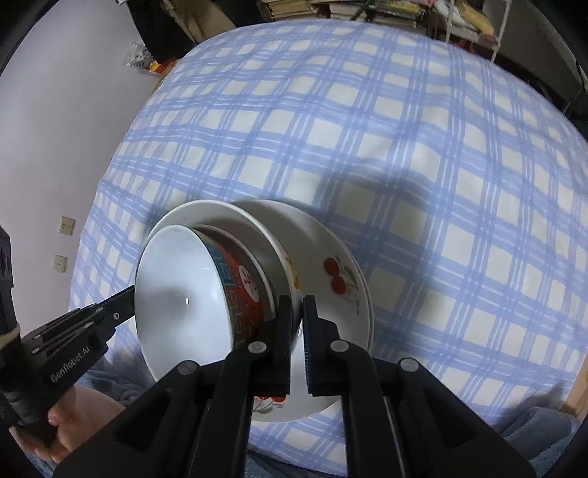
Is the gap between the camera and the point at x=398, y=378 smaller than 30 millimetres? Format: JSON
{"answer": false}
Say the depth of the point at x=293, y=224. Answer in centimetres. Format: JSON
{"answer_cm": 17.0}
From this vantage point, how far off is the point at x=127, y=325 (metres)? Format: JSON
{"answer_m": 0.236}
